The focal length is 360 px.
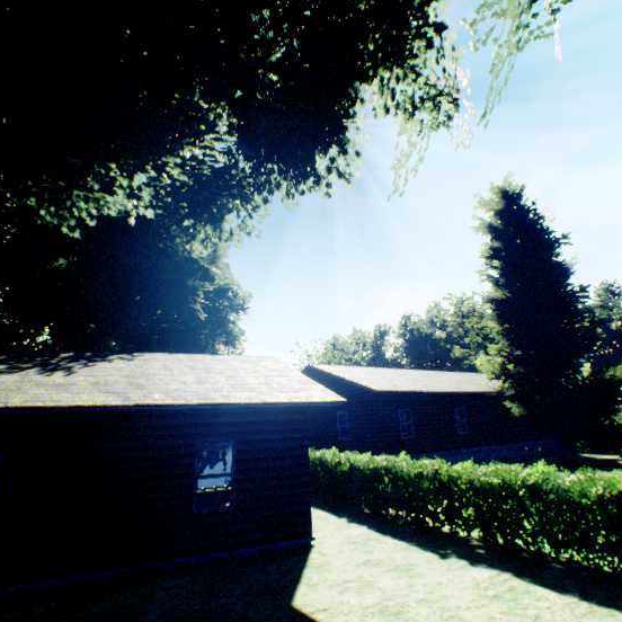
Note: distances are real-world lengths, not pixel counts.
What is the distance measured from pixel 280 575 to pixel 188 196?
800 cm

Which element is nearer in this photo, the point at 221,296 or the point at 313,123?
the point at 313,123

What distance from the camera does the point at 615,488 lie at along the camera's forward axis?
725 centimetres

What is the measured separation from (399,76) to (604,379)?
22429 millimetres

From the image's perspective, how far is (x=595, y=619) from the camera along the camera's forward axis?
600 cm

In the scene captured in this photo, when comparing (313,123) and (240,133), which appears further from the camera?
(313,123)

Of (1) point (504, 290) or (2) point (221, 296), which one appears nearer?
(1) point (504, 290)

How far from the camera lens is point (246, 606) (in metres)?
6.66

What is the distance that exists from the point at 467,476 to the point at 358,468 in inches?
178

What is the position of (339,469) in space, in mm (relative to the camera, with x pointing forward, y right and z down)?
(16055, 1221, 6852)

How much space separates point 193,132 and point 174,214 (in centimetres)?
430

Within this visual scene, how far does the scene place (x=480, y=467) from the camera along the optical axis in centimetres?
1048

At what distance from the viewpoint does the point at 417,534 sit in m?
10.4

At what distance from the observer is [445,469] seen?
10327mm

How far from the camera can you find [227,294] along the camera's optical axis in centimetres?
3145

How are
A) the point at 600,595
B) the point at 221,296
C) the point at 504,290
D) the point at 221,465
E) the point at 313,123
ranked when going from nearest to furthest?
the point at 600,595 < the point at 313,123 < the point at 221,465 < the point at 504,290 < the point at 221,296

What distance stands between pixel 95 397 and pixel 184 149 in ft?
25.2

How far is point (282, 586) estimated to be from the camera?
24.4 ft

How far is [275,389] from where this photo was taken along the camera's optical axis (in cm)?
1030

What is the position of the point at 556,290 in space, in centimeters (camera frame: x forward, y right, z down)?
(2441, 1624, -145)

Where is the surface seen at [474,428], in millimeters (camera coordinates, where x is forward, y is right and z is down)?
(24464, 10765, 7698)

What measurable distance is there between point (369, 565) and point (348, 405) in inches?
525

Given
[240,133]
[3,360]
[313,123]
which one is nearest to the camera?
[240,133]
